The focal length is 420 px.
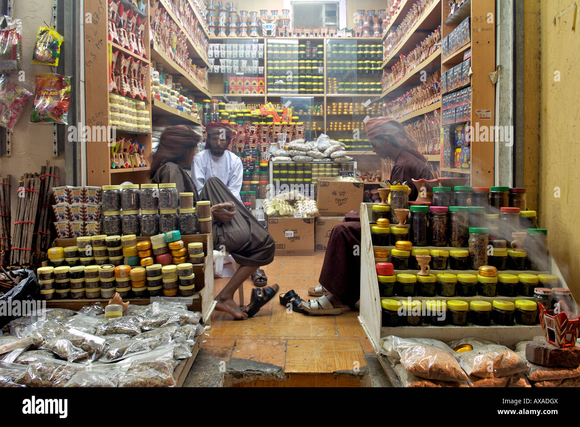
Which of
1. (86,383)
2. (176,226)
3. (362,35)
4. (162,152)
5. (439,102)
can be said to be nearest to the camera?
(86,383)

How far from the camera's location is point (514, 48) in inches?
110

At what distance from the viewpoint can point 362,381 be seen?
1997 millimetres

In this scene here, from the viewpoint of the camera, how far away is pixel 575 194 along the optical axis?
2338 mm

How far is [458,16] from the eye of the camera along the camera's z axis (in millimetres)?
3879

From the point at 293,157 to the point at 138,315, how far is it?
4687mm

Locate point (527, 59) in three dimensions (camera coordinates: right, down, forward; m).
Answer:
(1.56, -1.01, 2.78)

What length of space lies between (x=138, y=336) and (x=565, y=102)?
8.57ft

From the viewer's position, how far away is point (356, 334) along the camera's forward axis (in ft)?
9.05

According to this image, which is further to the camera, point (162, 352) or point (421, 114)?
point (421, 114)

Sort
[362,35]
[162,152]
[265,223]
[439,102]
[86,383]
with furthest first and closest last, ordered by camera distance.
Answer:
[362,35] → [265,223] → [439,102] → [162,152] → [86,383]

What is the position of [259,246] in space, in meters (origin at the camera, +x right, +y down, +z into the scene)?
(-0.23, 0.24, 3.13)

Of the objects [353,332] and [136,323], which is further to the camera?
[353,332]

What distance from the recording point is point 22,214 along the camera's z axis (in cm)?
269

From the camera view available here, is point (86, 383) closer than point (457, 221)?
Yes

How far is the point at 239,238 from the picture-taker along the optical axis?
3.05 m

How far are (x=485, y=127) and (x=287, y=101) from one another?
5083 mm

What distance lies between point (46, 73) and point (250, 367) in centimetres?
230

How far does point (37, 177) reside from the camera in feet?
9.08

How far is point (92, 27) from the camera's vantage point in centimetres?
286

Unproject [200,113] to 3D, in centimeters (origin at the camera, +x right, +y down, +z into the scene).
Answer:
(-144, -161, 682)

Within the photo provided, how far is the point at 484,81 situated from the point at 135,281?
8.90 ft

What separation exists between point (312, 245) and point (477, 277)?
335 cm
